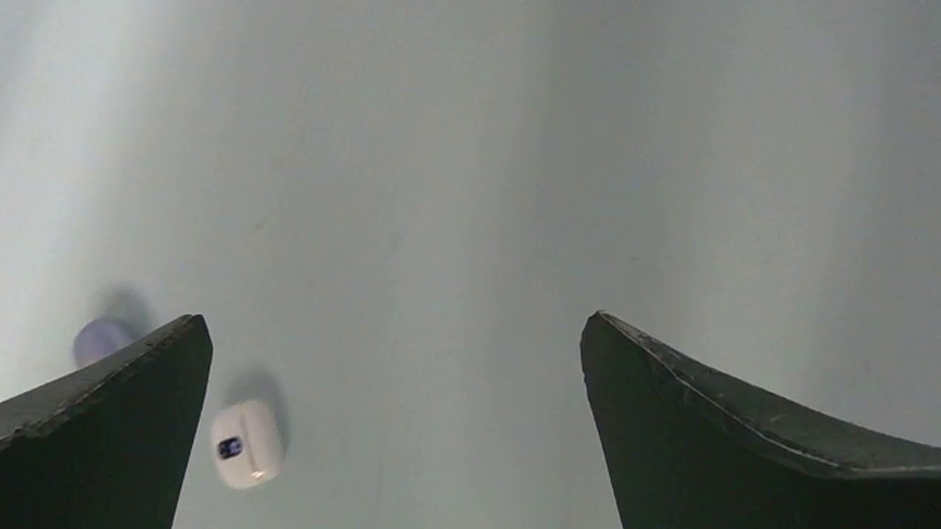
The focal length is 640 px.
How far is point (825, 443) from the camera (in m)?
0.075
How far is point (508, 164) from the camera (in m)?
0.422
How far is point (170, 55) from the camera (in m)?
0.527
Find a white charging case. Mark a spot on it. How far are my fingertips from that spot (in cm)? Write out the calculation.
Where the fingertips would meet: pixel (394, 328), depth ≈ 14.9 cm
White charging case: pixel (244, 426), depth ≈ 43.1 cm
Ahead = object depth - fingertip depth = 43.1 - 14.9 = 28.2 cm
Right of the fingertips ≈ -10.2 cm
Down from the fingertips ≈ 9.9 cm
Total distance = √(ahead² + right² + down²) = √(28.2² + (-10.2)² + 9.9²) = 31.6 cm
